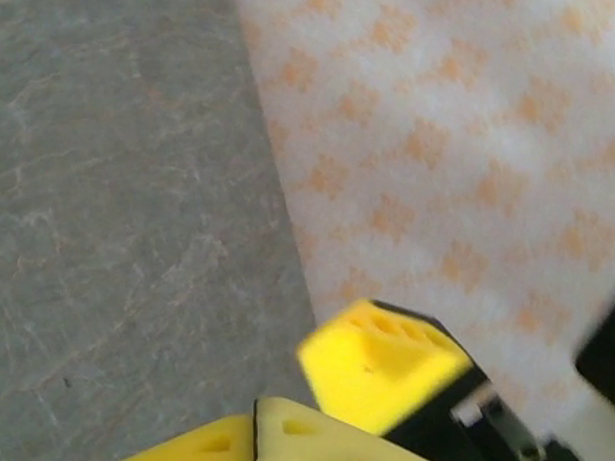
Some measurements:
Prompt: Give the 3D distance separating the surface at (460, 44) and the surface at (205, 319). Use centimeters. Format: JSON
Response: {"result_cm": 41}

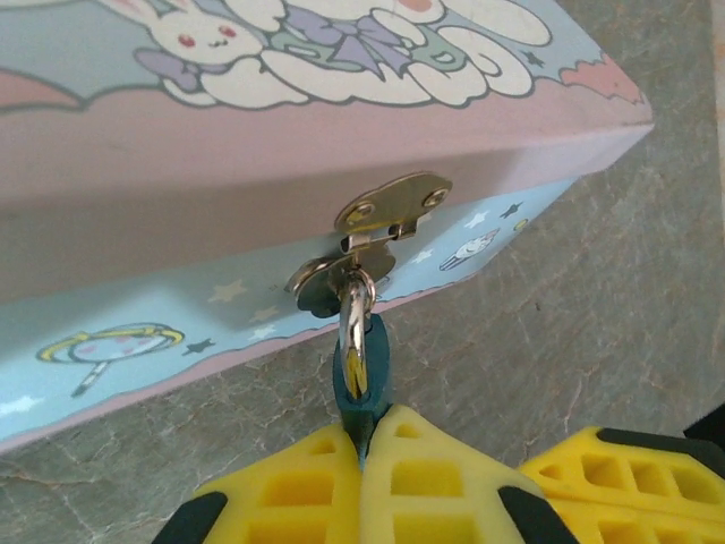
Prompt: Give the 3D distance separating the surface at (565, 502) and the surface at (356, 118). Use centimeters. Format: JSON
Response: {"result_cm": 12}

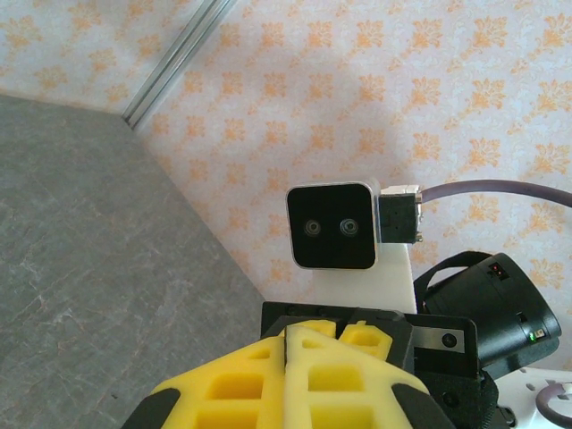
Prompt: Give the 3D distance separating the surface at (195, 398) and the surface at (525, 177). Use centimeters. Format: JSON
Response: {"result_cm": 66}

